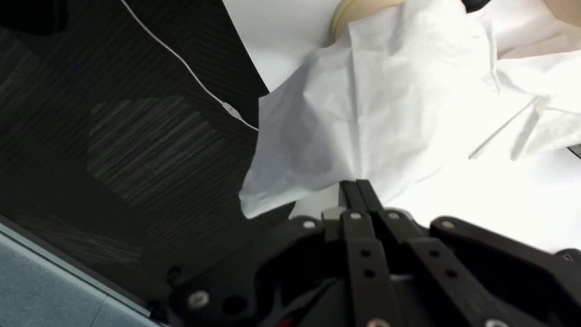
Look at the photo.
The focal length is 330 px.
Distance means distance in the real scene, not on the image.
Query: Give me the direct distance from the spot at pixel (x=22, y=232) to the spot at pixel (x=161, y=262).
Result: About 2.3 ft apart.
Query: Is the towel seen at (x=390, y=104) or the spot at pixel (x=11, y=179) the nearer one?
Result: The nearer one is the towel seen at (x=390, y=104).
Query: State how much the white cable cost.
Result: The photo can't show its price.
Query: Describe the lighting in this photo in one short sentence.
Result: The right side is brightly lit and partly washed out, while the left side is dark.
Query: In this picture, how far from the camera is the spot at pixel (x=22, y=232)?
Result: The spot at pixel (x=22, y=232) sits about 5.7 ft away.
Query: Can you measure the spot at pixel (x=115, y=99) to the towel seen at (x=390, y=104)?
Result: My estimate is 4.5 ft.
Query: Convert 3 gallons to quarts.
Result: 12 quarts
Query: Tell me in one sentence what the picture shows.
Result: A black gripper is near a crumpled white cloth or paper sheet hanging over the edge of a white surface, with a dark patterned floor and a white cable below.
